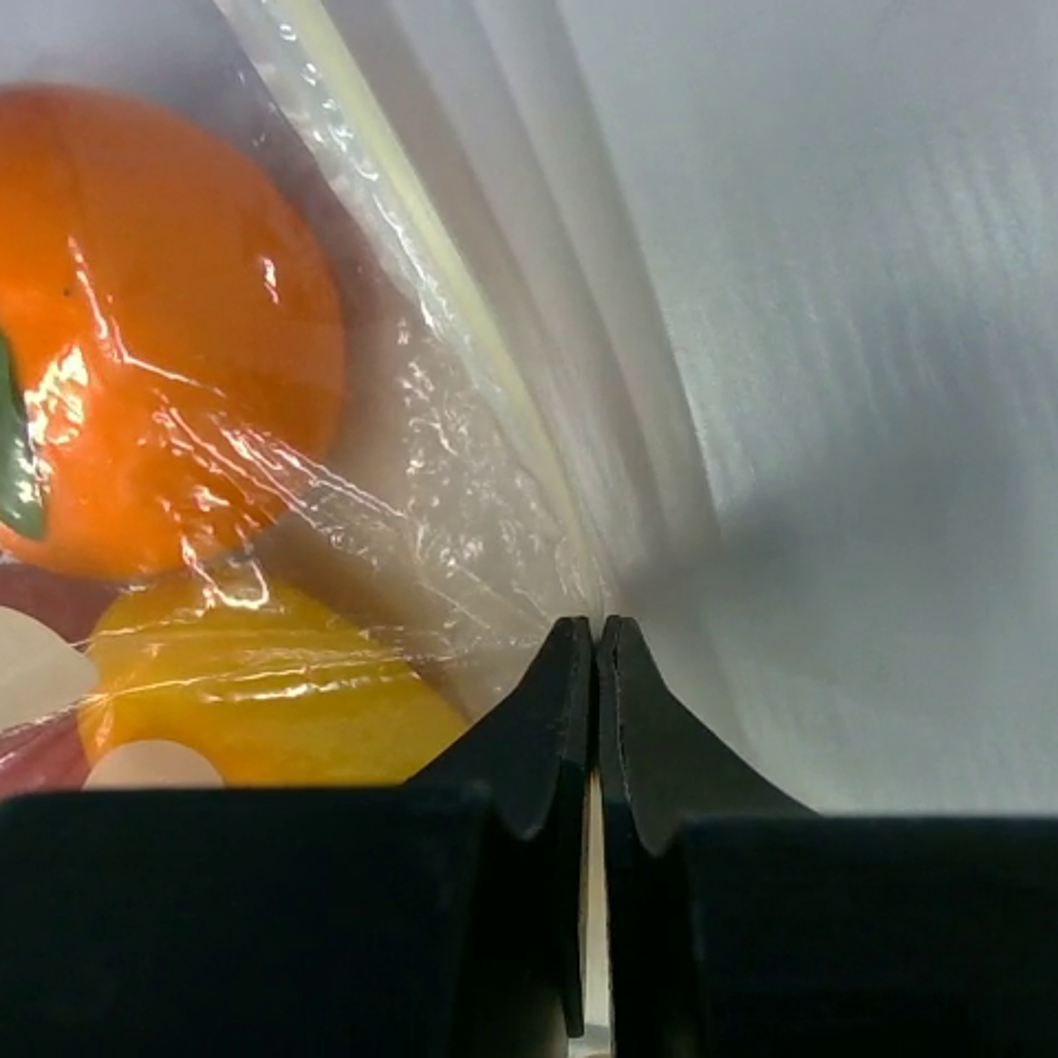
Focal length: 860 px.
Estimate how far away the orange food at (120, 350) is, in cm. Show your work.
Physical size ≈ 7.4 cm
Edges: (84, 91), (151, 571)
Size in the image = √((151 − 84)² + (571 − 91)²) = 485 px
Depth = focal length × physical size / size in the image = 860 × 7.4 / 485 = 13.1 cm
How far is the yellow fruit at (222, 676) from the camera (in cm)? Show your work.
Physical size ≈ 5.9 cm
Edges: (100, 676), (417, 676)
Size in the image = 417 − 100 = 317 px
Depth = focal length × physical size / size in the image = 860 × 5.9 / 317 = 16.0 cm
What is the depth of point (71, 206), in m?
0.122
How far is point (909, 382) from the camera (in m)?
0.115
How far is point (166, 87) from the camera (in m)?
0.151
